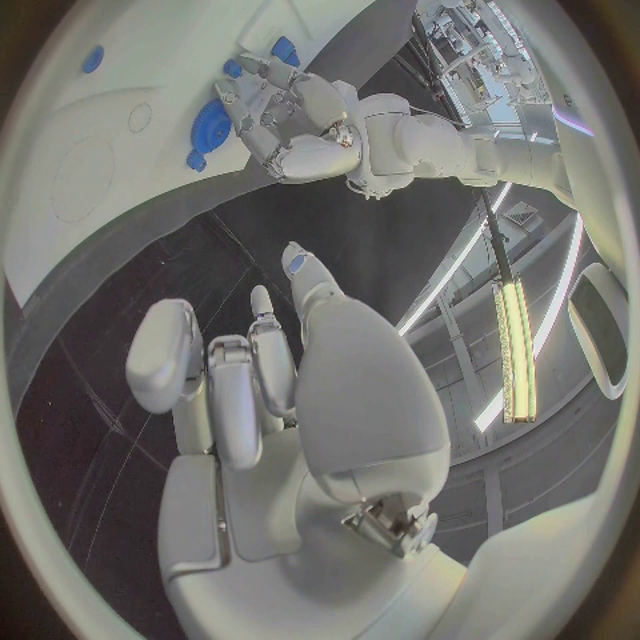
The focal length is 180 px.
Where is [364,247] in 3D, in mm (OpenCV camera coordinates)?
(281, -319, 940)

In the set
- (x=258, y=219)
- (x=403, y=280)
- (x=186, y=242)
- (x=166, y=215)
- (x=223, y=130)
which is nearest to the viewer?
(x=223, y=130)

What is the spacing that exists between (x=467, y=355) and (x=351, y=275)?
1.773 m

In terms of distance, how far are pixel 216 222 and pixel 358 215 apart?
722mm

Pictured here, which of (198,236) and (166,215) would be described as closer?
(166,215)

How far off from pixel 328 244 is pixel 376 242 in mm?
267

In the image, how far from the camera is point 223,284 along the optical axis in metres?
0.812

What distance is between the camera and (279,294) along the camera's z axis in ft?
3.564

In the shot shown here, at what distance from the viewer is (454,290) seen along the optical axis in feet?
8.282

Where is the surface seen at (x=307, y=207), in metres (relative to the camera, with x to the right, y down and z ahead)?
(-0.032, -0.444, 0.823)

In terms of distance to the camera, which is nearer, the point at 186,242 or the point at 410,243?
the point at 186,242

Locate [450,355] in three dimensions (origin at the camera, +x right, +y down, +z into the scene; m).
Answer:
(1.991, 0.422, 2.165)

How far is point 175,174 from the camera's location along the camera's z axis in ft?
0.525

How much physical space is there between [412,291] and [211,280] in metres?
1.196

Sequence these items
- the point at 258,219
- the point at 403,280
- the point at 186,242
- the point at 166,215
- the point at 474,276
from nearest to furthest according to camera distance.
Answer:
1. the point at 166,215
2. the point at 186,242
3. the point at 258,219
4. the point at 403,280
5. the point at 474,276

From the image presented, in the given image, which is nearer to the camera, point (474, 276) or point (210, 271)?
point (210, 271)

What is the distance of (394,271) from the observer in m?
1.016

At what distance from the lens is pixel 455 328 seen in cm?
194.4

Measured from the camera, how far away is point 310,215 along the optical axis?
845mm

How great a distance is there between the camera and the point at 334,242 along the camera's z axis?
0.924 meters

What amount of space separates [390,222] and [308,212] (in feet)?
1.418

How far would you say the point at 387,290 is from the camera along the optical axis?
3.587ft

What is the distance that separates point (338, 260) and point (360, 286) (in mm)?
206
